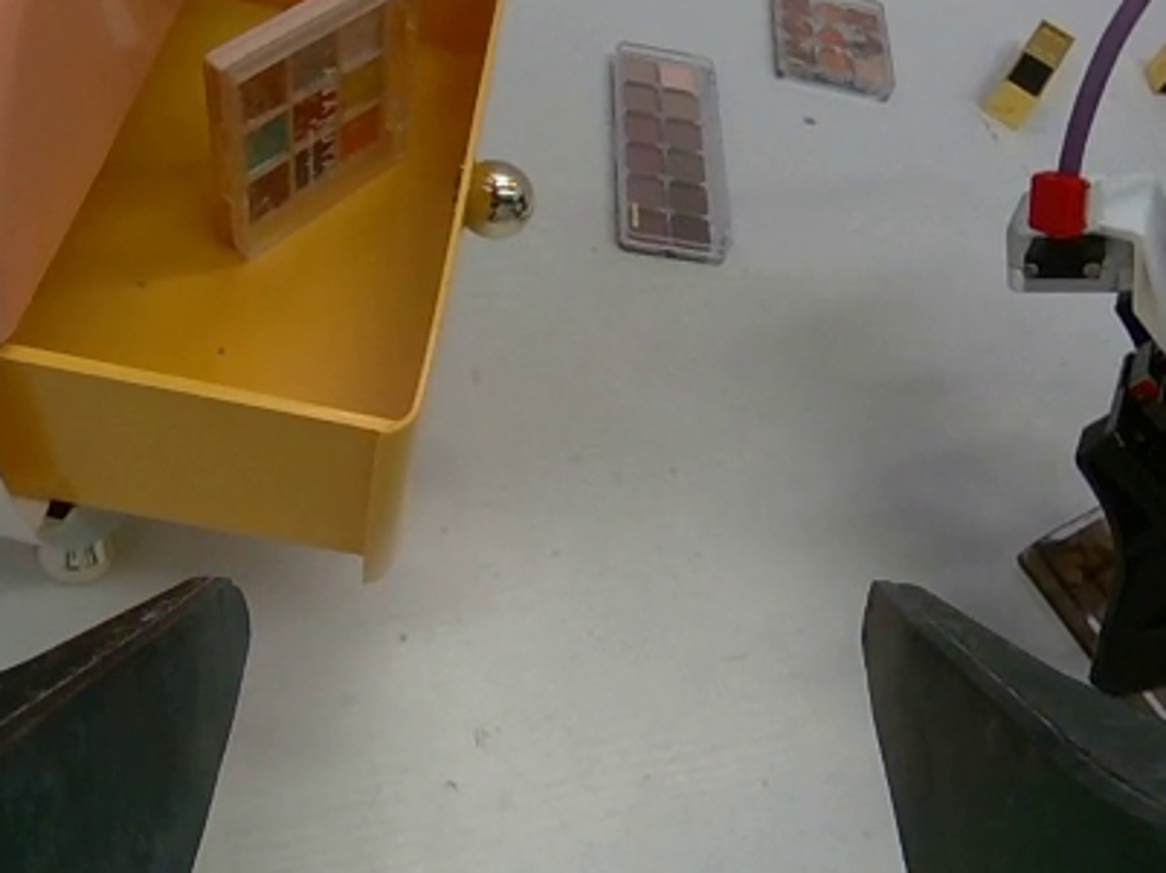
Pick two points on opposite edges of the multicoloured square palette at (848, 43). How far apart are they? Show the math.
True size ≈ 6.8 cm
Edges: (774, 25), (889, 53)
Apparent size = √((889 − 774)² + (53 − 25)²) = 118 px
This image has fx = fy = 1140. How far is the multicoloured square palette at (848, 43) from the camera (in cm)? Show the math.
Distance from the camera = focal length × true size / apparent size = 1140 × 6.8 / 118 = 65.7 cm
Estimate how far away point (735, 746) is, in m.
0.42
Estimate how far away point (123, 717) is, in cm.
11.3
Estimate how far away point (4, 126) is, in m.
0.21
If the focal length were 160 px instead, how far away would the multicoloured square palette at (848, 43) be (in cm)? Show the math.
Distance from the camera = focal length × true size / apparent size = 160 × 6.8 / 118 = 9.2 cm
